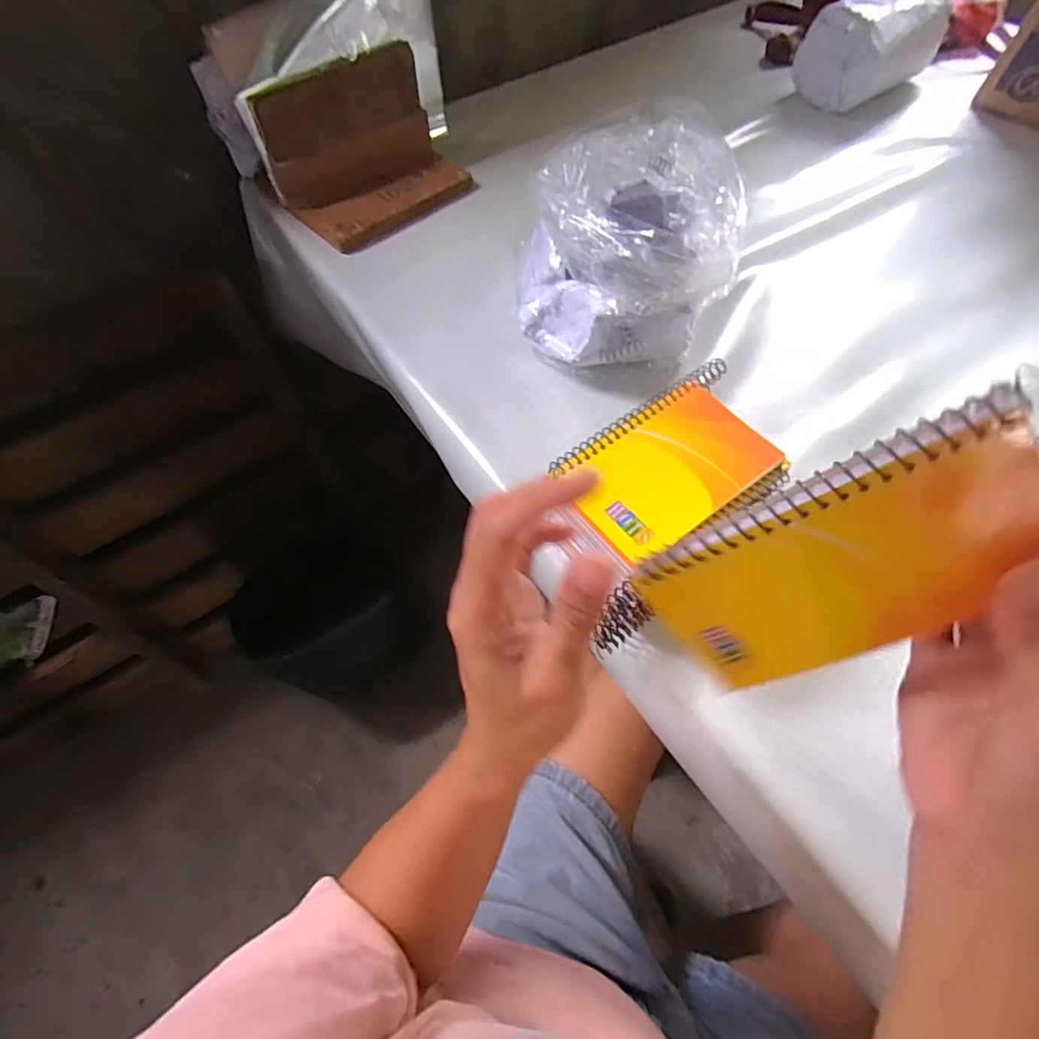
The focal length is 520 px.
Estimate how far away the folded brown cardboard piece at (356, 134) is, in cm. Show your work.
Edges: (316, 66), (395, 232)
Real size ≈ 22.1 cm
Size in pixels = sqrt((395 - 316)^2 + (232 - 66)^2) = 184 px
Depth = focal length * real size / size in pixels = 520 * 22.1 / 184 = 62.5 cm
